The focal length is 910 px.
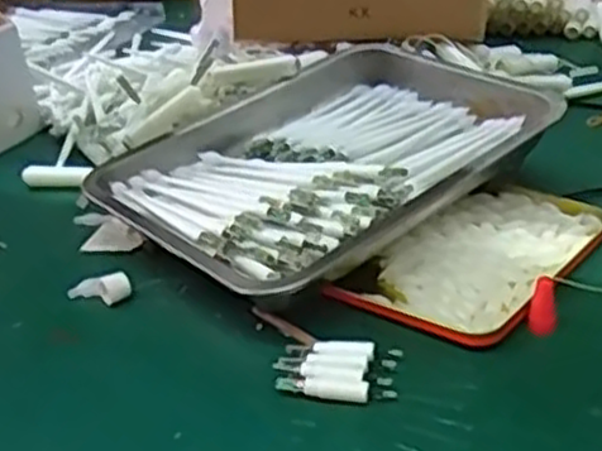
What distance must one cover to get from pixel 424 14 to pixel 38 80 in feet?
1.499

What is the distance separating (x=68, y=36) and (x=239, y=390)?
33.64 inches

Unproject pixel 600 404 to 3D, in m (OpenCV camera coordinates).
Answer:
(0.184, 0.110, 0.552)

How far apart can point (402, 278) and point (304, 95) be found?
0.294 meters

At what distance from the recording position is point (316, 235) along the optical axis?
678mm

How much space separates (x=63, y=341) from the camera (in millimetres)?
690

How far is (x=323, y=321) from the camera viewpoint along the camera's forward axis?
0.637m

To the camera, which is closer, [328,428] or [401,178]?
[328,428]

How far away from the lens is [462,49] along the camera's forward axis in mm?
957

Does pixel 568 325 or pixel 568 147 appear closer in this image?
pixel 568 325

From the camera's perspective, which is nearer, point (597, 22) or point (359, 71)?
point (359, 71)

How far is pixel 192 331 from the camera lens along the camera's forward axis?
0.676 meters

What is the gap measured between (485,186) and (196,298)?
0.269 meters

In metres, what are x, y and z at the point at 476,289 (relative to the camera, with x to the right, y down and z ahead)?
(0.127, 0.047, 0.656)

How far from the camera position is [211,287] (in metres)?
0.723

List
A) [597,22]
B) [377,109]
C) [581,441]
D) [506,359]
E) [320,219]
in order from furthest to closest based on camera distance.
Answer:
[597,22], [377,109], [320,219], [506,359], [581,441]

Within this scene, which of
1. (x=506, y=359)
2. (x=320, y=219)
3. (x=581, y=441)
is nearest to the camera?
(x=581, y=441)

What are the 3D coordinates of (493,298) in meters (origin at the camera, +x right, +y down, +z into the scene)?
(0.137, 0.052, 0.643)

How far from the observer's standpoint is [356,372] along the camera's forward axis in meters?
0.590

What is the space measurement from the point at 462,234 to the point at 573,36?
1.685 ft

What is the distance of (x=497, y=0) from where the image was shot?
1.139m

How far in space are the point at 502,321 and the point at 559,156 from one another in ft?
1.154

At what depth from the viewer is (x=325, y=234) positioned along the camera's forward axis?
0.678 meters
